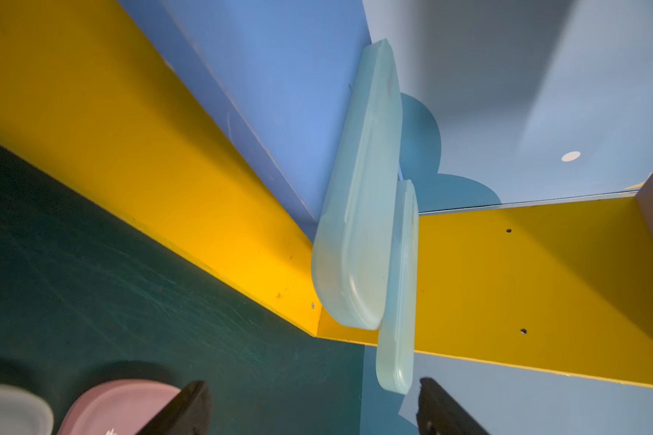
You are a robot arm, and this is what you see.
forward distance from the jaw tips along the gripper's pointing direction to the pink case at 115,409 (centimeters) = 3
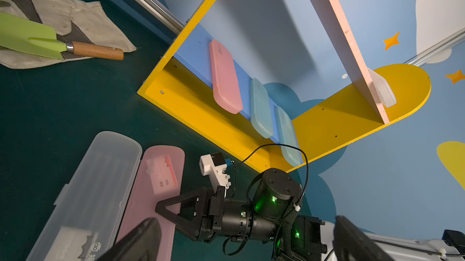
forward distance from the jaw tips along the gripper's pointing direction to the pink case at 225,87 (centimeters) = 30
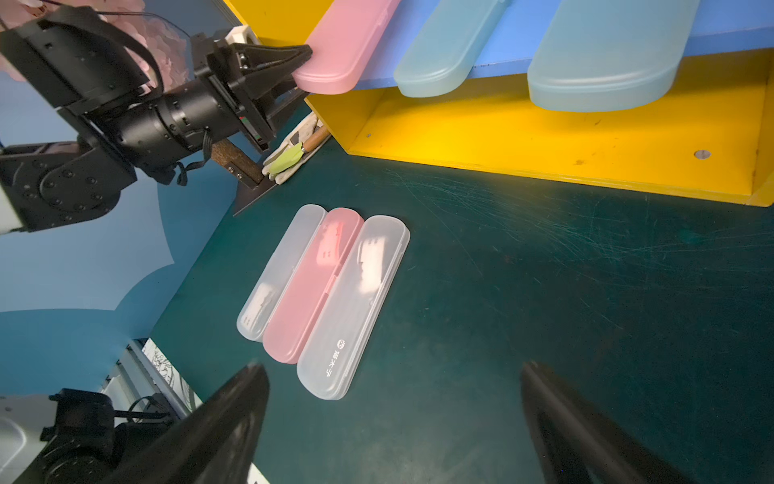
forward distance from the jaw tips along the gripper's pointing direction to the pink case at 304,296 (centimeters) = 24
